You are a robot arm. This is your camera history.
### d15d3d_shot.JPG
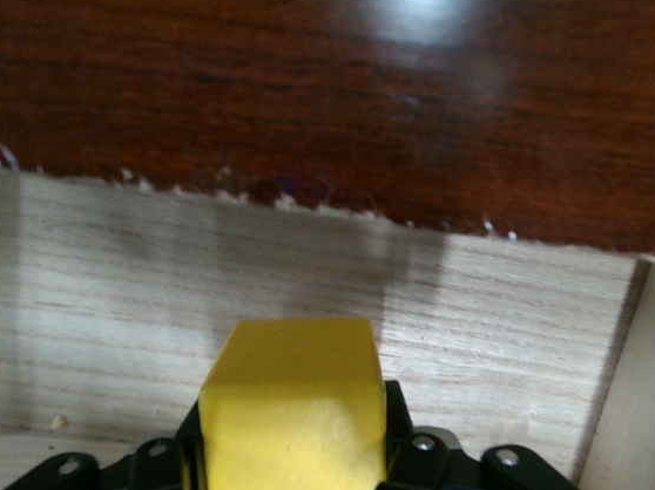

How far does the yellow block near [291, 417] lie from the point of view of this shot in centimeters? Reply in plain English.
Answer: I'd say 12.0 cm.
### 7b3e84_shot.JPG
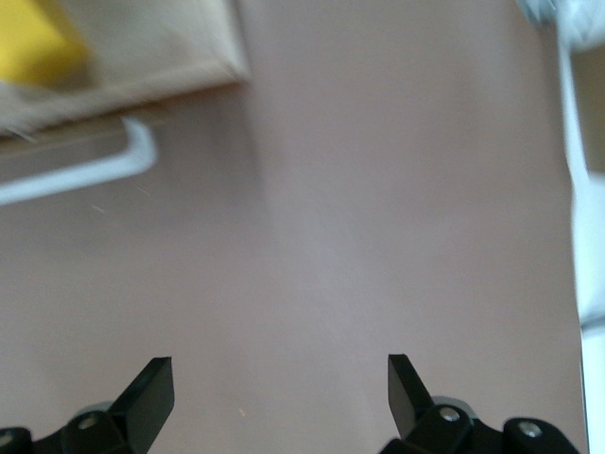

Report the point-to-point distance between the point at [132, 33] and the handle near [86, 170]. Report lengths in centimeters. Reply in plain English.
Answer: Roughly 18.3 cm.
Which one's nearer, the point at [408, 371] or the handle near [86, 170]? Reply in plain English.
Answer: Going with the point at [408, 371].
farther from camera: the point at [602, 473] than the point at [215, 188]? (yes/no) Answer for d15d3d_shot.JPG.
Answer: Yes.
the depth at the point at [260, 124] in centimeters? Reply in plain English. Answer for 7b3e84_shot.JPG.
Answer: Maybe 40.5 cm.
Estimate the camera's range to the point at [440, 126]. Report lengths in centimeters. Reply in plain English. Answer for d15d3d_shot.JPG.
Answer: Somewhere near 7.9 cm.
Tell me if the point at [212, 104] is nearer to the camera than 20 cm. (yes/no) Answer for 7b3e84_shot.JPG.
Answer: No.
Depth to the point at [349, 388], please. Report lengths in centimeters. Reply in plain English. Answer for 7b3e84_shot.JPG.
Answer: The depth is 49.3 cm.
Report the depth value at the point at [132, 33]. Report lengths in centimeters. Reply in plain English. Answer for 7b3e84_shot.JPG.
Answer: Depth: 26.9 cm.
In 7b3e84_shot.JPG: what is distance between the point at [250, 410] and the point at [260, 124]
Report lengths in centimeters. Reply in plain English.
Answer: I get 36.8 cm.
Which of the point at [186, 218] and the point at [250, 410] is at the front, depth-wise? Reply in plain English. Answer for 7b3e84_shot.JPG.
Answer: Pretty sure it's the point at [186, 218].
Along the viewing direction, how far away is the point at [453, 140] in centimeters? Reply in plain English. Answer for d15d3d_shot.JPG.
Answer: That's 8.0 cm.
